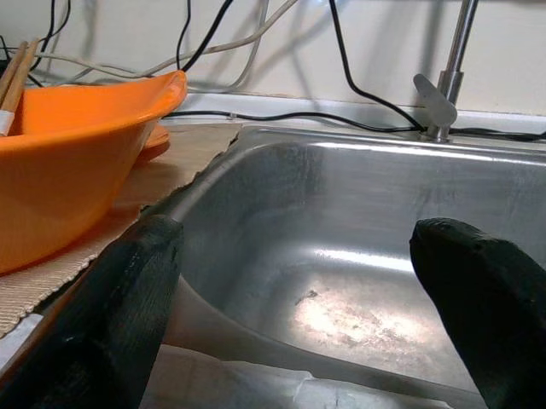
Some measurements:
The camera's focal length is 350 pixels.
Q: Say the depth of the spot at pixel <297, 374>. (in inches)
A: 4.3 in
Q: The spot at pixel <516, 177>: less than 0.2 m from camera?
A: no
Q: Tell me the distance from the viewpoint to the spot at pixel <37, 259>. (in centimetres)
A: 14.4 cm
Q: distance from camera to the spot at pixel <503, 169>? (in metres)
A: 0.418 m
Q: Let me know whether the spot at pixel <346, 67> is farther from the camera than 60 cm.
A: no
